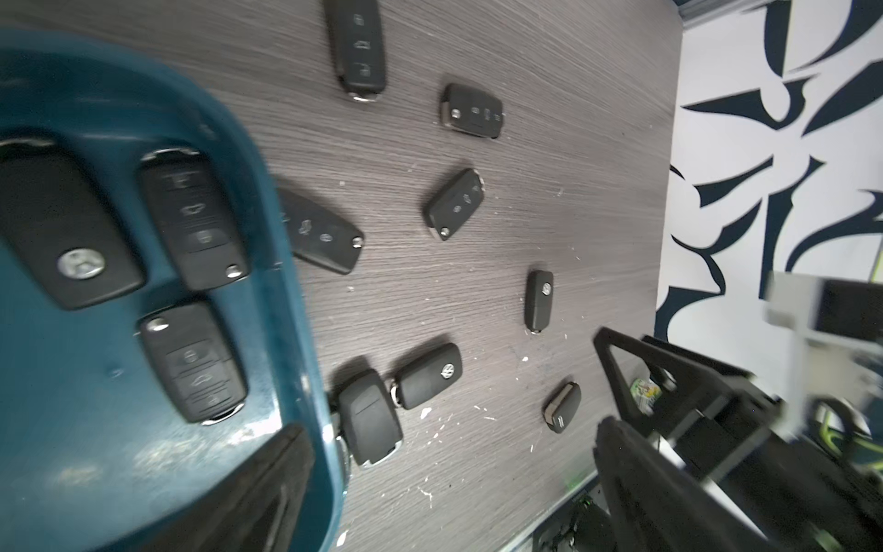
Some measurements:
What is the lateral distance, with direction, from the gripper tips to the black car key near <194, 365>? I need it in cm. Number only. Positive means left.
+13.3

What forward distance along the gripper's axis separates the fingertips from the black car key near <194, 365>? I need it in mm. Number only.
60

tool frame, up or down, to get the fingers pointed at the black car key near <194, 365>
down

